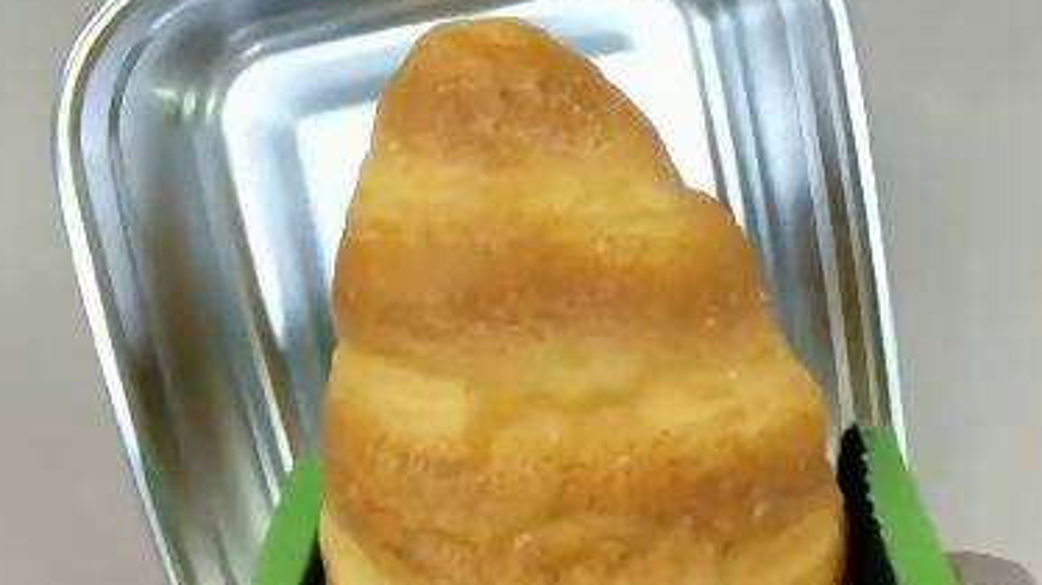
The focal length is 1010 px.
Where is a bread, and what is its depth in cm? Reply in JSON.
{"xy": [561, 427], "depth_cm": 10.0}
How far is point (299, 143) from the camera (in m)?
0.203
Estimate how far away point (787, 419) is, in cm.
10.5
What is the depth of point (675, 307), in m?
0.103
